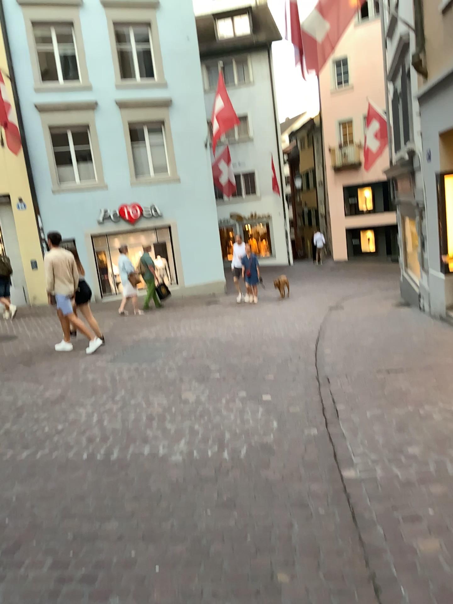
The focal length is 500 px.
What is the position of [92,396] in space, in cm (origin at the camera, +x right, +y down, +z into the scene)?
(-128, 97, 484)

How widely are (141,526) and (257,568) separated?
0.69 metres

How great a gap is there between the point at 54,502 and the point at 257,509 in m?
1.16

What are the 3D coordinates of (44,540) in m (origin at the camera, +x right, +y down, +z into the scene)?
(-0.89, 1.21, 2.49)

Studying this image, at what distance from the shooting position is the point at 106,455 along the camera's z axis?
346 centimetres

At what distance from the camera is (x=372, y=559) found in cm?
220

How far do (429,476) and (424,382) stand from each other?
1.87 meters

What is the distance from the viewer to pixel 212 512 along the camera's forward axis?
2670mm

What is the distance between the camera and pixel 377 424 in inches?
147

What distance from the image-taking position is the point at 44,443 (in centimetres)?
372

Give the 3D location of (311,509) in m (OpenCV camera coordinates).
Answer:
(0.45, 1.13, 2.65)

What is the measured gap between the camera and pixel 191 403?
14.9ft

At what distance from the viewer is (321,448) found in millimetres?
3422

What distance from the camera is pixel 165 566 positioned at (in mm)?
2229

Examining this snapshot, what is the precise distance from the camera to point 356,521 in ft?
8.21
